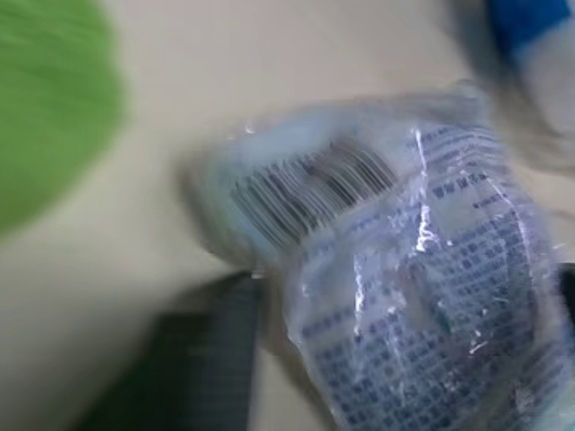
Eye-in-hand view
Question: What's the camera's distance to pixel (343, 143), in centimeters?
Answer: 11.7 cm from the camera.

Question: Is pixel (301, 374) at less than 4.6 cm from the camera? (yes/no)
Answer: no

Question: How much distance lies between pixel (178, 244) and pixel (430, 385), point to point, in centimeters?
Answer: Looks like 5.1 cm.

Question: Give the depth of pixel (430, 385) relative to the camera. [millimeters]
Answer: 101 mm or so.

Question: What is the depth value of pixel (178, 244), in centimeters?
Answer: Maybe 11.6 cm.

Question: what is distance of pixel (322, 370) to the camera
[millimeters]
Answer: It's 99 mm away.

